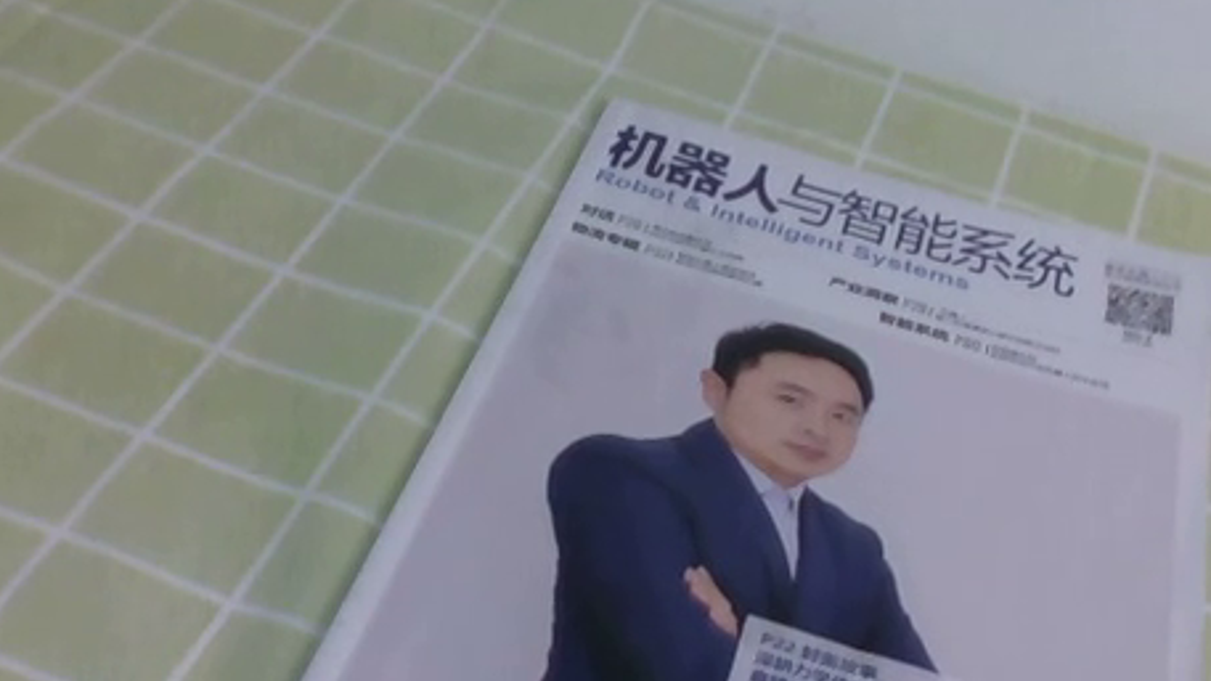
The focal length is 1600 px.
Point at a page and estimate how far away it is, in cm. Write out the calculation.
Position in the image: (783, 571)
Endpoints: (453, 398), (1201, 650)
Apparent size = √((1201 - 453)² + (650 - 398)²) = 789 px
Physical size ≈ 21.3 cm
Distance from the camera = focal length × physical size / apparent size = 1600 × 21.3 / 789 = 43.2 cm
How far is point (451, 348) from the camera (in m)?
0.464
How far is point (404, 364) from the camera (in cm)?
45.7
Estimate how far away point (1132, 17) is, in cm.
54.4
